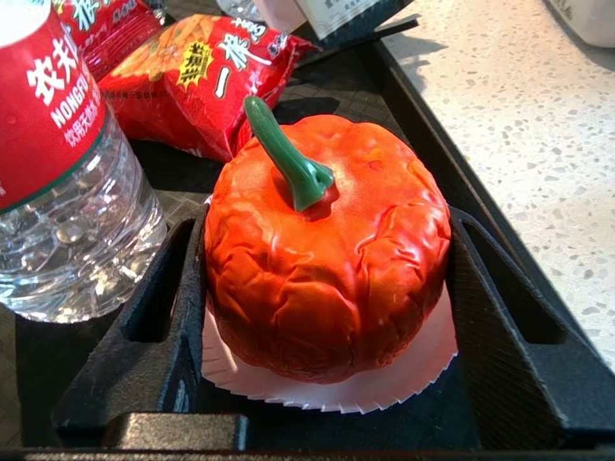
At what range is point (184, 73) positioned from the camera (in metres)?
0.167

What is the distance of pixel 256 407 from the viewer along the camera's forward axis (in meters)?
0.128

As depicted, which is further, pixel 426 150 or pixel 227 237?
pixel 426 150

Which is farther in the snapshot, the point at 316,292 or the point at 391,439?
the point at 391,439

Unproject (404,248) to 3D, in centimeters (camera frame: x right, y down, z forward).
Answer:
(2.1, 0.4, 9.1)

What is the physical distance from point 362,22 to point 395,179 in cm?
16.9

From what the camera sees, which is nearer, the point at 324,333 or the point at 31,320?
the point at 324,333

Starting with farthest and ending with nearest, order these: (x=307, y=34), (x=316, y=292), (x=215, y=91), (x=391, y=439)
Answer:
(x=307, y=34) > (x=215, y=91) > (x=391, y=439) > (x=316, y=292)

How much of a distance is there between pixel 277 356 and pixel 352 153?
0.052 m

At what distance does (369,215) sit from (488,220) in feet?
0.276

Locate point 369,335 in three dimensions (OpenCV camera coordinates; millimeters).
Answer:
(13, 22, 89)

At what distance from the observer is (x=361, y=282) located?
0.087 m

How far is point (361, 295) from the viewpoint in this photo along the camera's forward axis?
0.286ft

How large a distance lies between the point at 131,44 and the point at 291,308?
0.616 ft

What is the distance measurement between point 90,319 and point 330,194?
0.350 ft

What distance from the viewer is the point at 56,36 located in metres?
0.099

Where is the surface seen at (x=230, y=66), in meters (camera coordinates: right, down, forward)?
(-0.033, -0.069, 0.174)

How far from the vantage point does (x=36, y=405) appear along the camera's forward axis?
13.3 centimetres

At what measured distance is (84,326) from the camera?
0.486 ft

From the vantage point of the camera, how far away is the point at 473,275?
0.298 feet

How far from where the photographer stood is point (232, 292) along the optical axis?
0.298ft

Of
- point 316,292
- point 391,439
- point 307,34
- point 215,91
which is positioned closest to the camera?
point 316,292
